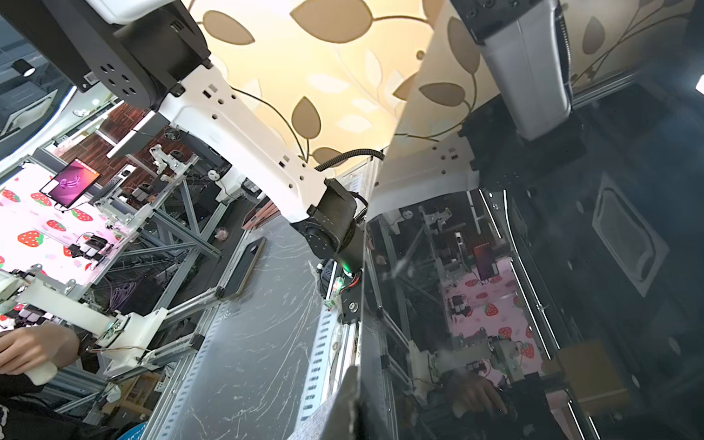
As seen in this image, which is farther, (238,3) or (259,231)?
(259,231)

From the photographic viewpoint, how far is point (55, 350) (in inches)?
32.33

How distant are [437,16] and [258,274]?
0.638 m

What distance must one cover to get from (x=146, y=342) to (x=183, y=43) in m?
0.832

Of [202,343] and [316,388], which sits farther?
[202,343]

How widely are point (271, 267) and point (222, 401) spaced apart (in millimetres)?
261

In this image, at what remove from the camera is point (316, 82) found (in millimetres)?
662

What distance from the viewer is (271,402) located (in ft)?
1.587

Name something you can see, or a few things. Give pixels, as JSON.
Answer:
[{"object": "glossy screen", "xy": [600, 271]}]

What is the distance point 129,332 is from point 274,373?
2.042ft

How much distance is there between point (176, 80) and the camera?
1.112ft

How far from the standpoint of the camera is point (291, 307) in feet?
1.964

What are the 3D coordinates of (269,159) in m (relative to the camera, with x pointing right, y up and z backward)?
(-0.100, 0.072, -0.396)

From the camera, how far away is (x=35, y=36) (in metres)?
0.279

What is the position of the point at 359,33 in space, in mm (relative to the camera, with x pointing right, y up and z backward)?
(16, 333, -581)

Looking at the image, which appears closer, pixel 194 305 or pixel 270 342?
pixel 270 342

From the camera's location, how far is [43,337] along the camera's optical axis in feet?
2.650

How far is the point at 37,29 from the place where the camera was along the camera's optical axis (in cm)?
27.8
